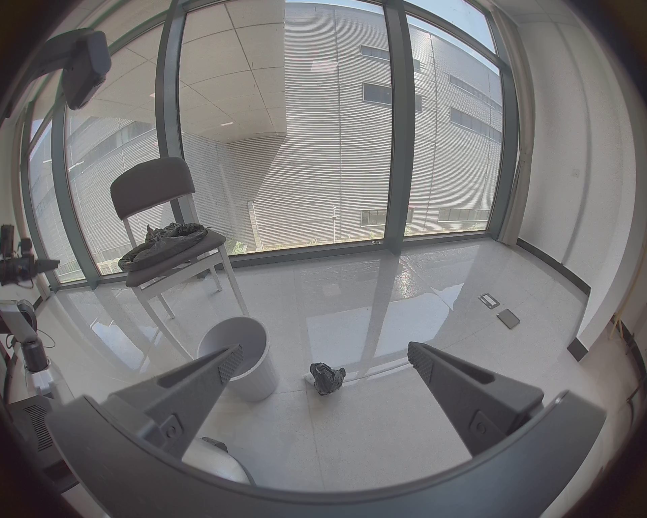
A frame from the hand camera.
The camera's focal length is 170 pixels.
Question: Figure out the depth difference between point x=452, y=274 and the closer point x=412, y=303
Answer: 19.1 centimeters

Question: Figure out the depth difference between point x=355, y=252 and the closer point x=169, y=309
Answer: 57.4 centimeters

Question: Figure out the depth difference between point x=178, y=149 and the closer point x=378, y=367
Answer: 22.1 centimeters

Question: Quick check: how far is point x=178, y=149 from point x=169, y=309?
Answer: 96.5 centimeters

Question: How far away from the viewer does point x=250, y=306 sit?
Answer: 87.4 centimeters

Question: Based on this photo, what's the distance between point x=250, y=306 and point x=412, y=303?
Answer: 86.3 centimeters

